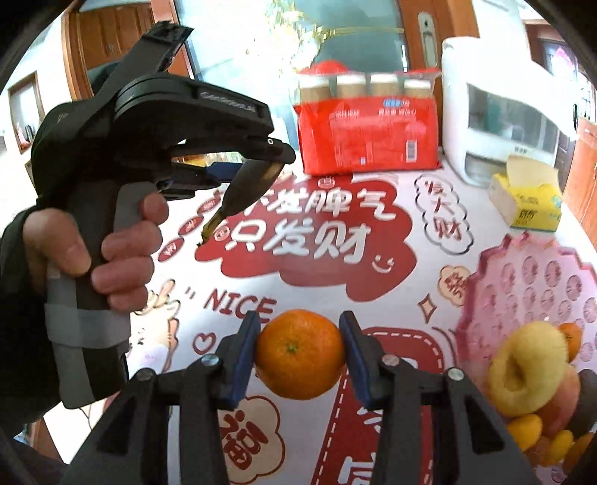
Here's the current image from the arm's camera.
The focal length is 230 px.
Is the spot at (235, 101) at less than 39 mm from the camera?
Answer: no
i need the depth for the spot at (258, 83)
Answer: 486 mm
Depth of the spot at (373, 401) from the viewer?
Answer: 63 mm
Looking at this photo, what's the depth of the spot at (106, 294)?
Answer: 75 mm
